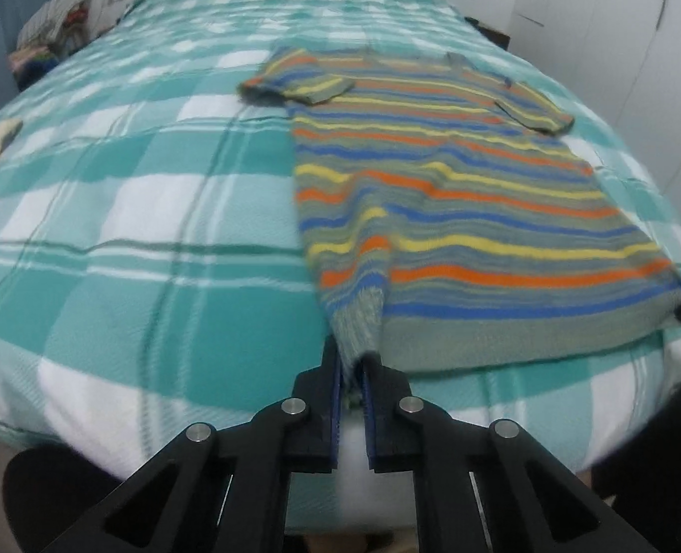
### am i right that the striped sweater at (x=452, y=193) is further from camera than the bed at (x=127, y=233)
yes

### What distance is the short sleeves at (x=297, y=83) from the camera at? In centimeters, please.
29.9 centimeters

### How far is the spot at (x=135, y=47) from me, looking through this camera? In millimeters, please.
514 millimeters

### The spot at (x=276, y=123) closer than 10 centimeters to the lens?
no

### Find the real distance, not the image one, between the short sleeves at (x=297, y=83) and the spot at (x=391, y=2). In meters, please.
1.199 meters

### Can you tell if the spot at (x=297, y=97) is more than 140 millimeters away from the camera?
yes

